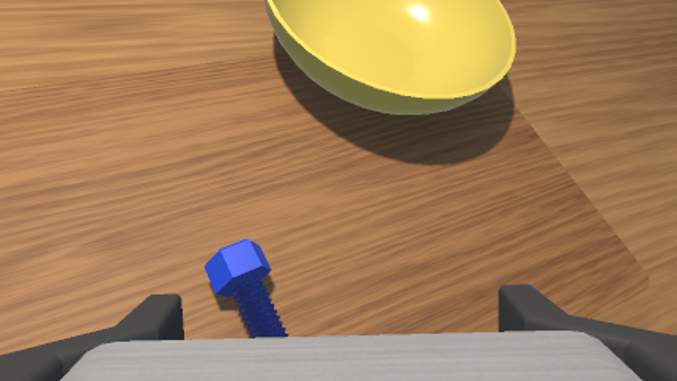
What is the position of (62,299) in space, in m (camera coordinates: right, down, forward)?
(-0.123, 0.049, 0.224)

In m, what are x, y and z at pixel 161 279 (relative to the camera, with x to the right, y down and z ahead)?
(-0.085, 0.042, 0.240)

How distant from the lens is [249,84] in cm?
32.0

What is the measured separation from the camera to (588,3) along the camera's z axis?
0.498m

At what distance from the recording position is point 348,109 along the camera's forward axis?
1.088 ft

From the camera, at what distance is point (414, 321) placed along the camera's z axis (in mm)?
264

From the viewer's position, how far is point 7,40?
28.9cm

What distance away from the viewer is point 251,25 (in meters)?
0.351

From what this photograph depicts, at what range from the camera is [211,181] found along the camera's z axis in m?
0.275

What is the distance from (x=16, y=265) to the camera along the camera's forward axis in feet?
0.741
